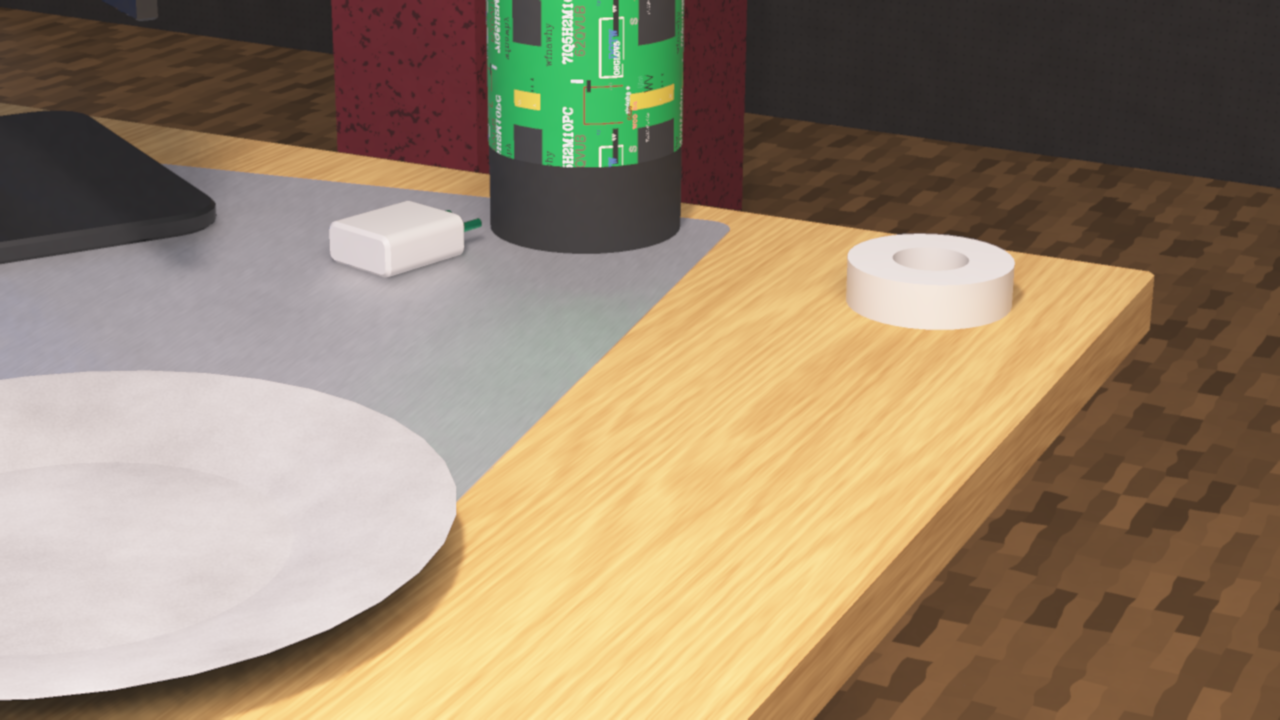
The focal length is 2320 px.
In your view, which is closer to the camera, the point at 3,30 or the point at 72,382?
the point at 72,382

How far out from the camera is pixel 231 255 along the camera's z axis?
1025mm

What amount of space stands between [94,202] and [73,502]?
331 millimetres

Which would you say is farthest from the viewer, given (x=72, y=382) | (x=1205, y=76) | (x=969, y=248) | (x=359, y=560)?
(x=1205, y=76)

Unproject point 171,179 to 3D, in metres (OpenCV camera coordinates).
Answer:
(-0.223, -0.086, 1.102)

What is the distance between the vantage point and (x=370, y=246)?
39.20 inches

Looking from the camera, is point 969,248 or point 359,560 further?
point 969,248

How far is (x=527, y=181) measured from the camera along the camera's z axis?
3.368 feet

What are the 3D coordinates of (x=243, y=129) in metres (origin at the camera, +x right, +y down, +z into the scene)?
(-0.656, -0.382, 3.838)

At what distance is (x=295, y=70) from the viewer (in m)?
4.232

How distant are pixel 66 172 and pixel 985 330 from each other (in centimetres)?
45.5

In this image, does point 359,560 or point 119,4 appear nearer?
point 359,560

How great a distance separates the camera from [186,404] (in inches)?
32.30

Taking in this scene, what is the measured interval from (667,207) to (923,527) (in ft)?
1.035

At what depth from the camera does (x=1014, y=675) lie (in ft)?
6.813

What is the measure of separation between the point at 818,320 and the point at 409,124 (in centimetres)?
166.1

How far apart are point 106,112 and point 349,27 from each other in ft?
4.918

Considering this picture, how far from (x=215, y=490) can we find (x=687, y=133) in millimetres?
2289

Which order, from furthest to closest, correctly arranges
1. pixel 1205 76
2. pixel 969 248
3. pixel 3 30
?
pixel 3 30 > pixel 1205 76 > pixel 969 248

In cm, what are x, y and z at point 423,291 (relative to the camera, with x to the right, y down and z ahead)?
(-9.2, -2.9, 98.0)

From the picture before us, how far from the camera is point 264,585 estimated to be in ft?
2.318

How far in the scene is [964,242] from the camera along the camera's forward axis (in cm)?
99.0

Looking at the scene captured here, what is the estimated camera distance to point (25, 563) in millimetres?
720
